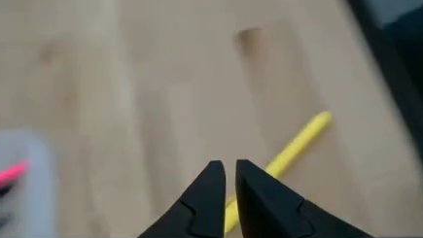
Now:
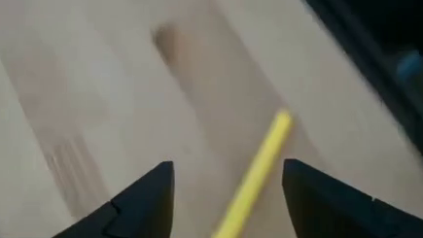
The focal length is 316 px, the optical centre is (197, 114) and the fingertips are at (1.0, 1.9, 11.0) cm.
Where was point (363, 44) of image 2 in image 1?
[402, 87]
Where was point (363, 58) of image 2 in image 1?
[399, 97]
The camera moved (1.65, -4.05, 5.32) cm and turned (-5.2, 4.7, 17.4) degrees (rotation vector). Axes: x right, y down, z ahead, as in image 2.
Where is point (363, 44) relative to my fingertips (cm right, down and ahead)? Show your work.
Same point in image 1: (402, 87)
Lens distortion: small
With the camera's turn undone = (402, 87) rotated by (5.2, -4.7, -17.4) degrees = (350, 5)
Disparity in y = 5 - 44 = -39 px
Pixels from centre = 5 - 114 = -109 px
Depth = (focal length * move down - pixels from centre * move ahead) / disparity = (316 * (-4.05) - (-109) * 5.32) / (-39) = (-1279.8 - (-579.88)) / (-39) = -699.92 / (-39) = 17.9 cm
Right of the camera = (x - centre x) * depth / focal length = (363 - 197) * 17.9 / 316 = 9.4 cm
Down from the camera = (y - centre y) * depth / focal length = (44 - 114) * 17.9 / 316 = -4.0 cm
From the fingertips = (right, down, depth) - fingertips = (9.4, -4.0, 17.9) - (1.0, 1.9, 11.0) = (8.4, -5.9, 6.9) cm
Would closing now pinch that exact spot? no
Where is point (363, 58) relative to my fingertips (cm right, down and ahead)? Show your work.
Same point in image 1: (399, 97)
Lens distortion: small
With the camera's turn undone = (399, 97) rotated by (5.2, -4.7, -17.4) degrees = (350, 16)
Disparity in y = 16 - 58 = -42 px
Pixels from centre = 16 - 114 = -98 px
Depth = (focal length * move down - pixels from centre * move ahead) / disparity = (316 * (-4.05) - (-98) * 5.32) / (-42) = (-1279.8 - (-521.36)) / (-42) = -758.44 / (-42) = 18.1 cm
Right of the camera = (x - centre x) * depth / focal length = (363 - 197) * 18.1 / 316 = 9.5 cm
Down from the camera = (y - centre y) * depth / focal length = (58 - 114) * 18.1 / 316 = -3.2 cm
From the fingertips = (right, down, depth) - fingertips = (9.5, -3.2, 18.1) - (1.0, 1.9, 11.0) = (8.5, -5.1, 7.1) cm
Would closing now pinch that exact spot? no
